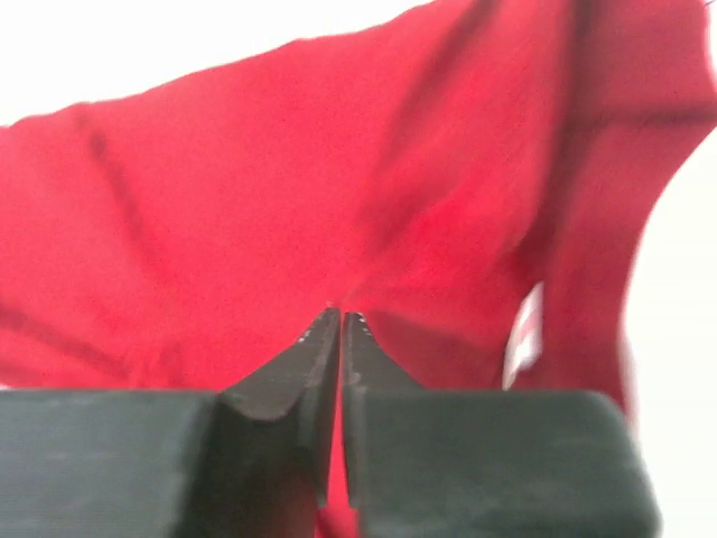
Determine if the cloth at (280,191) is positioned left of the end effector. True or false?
true
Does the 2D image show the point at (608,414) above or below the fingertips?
below
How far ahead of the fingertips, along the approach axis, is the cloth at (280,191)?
about 65 mm
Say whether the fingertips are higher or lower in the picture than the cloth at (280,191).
lower
